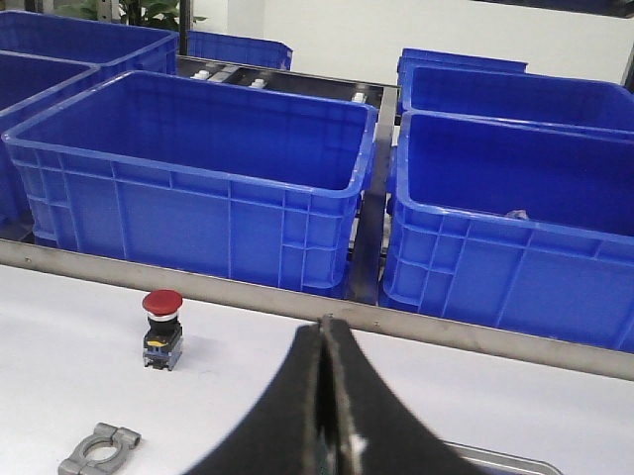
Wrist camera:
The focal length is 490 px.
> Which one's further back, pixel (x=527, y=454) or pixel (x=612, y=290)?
pixel (x=612, y=290)
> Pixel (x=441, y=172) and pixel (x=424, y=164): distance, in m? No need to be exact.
0.03
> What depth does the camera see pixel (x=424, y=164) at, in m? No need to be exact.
0.80
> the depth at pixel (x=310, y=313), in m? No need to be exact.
0.61
